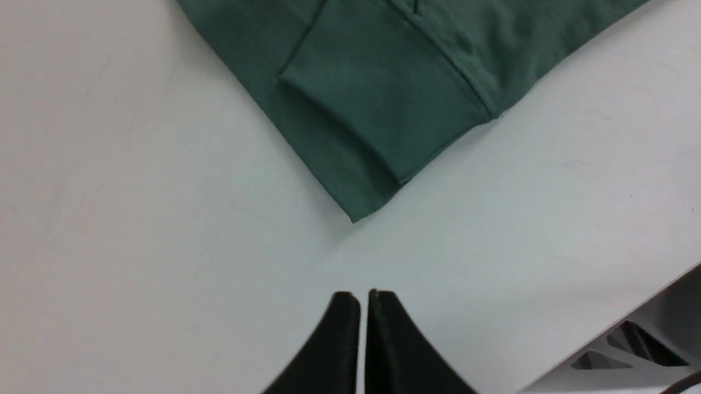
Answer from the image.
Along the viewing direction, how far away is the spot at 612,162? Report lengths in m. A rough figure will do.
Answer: Maybe 0.25 m.
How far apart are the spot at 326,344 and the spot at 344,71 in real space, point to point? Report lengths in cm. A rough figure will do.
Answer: roughly 17 cm
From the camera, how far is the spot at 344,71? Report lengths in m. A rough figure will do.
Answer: It's about 0.24 m away.
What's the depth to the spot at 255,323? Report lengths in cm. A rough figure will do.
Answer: That's 27 cm.
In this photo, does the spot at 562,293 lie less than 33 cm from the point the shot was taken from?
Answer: yes
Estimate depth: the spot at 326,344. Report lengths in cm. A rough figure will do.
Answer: Approximately 9 cm.
